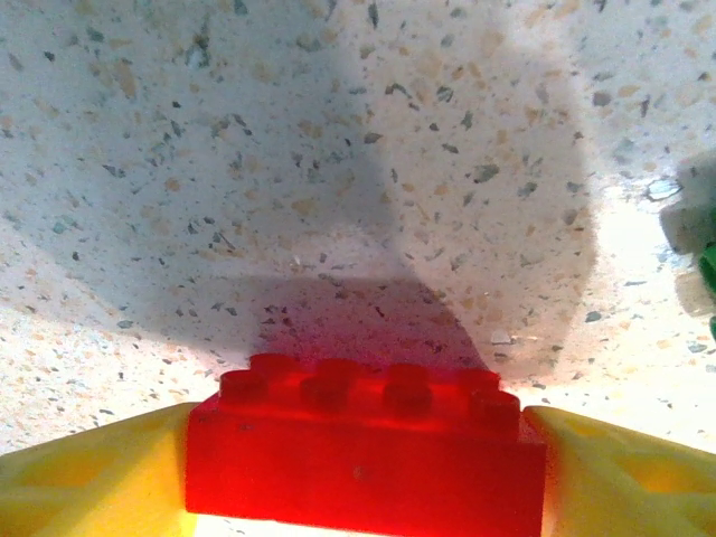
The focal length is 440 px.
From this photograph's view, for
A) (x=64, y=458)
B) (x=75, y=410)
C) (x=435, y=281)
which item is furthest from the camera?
(x=75, y=410)

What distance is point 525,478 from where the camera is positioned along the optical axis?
7.6 cm

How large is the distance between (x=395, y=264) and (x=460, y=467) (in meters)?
0.039

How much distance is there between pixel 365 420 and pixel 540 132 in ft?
0.192

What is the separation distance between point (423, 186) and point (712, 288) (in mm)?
53

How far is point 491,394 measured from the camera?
84 millimetres

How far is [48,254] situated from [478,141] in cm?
9.6

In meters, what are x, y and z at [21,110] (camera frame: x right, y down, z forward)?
(-0.062, -0.029, 0.080)

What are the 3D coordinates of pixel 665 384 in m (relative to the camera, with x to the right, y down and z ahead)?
(0.069, 0.026, 0.097)

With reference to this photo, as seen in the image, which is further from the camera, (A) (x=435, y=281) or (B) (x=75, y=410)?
(B) (x=75, y=410)

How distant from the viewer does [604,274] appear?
0.084m

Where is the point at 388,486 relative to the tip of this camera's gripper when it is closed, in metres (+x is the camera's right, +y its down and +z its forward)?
(0.004, 0.005, -0.016)

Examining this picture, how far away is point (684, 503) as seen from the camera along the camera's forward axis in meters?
0.056

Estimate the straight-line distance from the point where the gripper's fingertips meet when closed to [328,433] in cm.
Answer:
1.6

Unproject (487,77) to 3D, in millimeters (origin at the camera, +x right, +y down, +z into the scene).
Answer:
(20, -30, 68)

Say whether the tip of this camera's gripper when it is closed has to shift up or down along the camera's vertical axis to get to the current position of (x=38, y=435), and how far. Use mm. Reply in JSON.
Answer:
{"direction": "down", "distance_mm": 20}

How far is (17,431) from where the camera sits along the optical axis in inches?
5.44

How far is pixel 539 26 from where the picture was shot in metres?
0.063

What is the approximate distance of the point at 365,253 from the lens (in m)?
0.088

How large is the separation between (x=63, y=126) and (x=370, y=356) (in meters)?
0.078

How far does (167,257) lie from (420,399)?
0.200 feet

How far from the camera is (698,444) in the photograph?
10.5cm

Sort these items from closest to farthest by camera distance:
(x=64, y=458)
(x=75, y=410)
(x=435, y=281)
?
(x=64, y=458) < (x=435, y=281) < (x=75, y=410)

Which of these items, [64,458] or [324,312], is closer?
[64,458]

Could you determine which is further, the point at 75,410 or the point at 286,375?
the point at 75,410

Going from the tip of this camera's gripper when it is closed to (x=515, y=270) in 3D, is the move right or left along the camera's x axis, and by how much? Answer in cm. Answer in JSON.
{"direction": "right", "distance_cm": 3.0}

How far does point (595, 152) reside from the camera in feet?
0.236
